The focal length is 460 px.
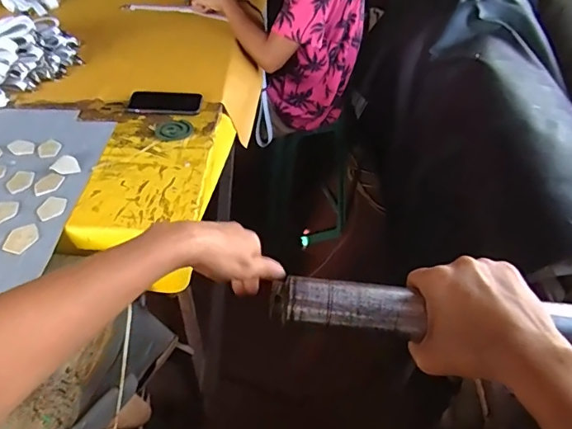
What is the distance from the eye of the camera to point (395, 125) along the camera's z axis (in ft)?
4.649

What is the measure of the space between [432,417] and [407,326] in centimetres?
75.1

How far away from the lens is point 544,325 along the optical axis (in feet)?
0.985

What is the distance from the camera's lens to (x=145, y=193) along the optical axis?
77.8cm

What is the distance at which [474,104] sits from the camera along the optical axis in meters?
1.168

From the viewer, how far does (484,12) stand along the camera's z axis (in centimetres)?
137.4

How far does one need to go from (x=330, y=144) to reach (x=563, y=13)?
98.9 cm

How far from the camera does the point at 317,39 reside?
4.022 ft

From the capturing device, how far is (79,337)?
308 mm

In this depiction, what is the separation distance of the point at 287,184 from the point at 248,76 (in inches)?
20.49

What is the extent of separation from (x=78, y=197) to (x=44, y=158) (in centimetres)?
14.4

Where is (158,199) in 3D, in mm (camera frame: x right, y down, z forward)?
(-212, -26, 768)

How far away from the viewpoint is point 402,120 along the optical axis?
4.565ft

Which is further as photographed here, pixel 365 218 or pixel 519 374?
pixel 365 218

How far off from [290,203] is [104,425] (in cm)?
119.0

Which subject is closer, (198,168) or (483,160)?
(198,168)

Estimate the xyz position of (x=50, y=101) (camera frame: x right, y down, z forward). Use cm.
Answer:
(-52.7, -25.2, 102.9)

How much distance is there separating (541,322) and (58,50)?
1169 millimetres

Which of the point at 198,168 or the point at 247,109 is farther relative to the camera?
the point at 247,109

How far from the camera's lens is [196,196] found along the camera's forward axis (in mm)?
781

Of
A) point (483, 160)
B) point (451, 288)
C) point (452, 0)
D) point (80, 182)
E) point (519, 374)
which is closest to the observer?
point (519, 374)

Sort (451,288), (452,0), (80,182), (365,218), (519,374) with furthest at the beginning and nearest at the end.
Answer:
(365,218) > (452,0) > (80,182) > (451,288) > (519,374)

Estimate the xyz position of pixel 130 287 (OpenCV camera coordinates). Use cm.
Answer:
(-11.2, 5.3, 33.2)
